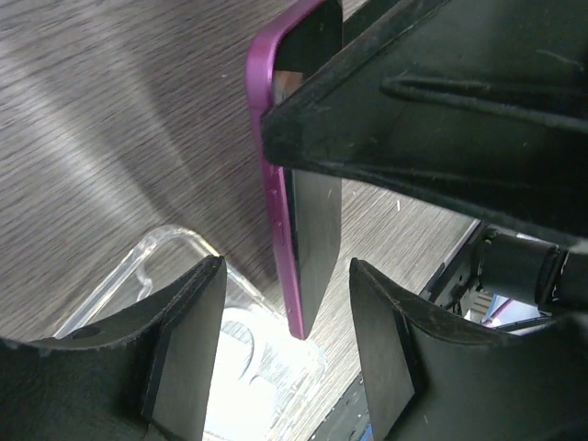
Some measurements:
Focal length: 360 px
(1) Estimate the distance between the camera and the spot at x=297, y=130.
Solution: 8.8cm
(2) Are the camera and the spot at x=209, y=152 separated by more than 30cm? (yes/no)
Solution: no
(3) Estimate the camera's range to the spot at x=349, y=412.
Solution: 28.0cm
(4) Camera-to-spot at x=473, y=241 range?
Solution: 35.8cm
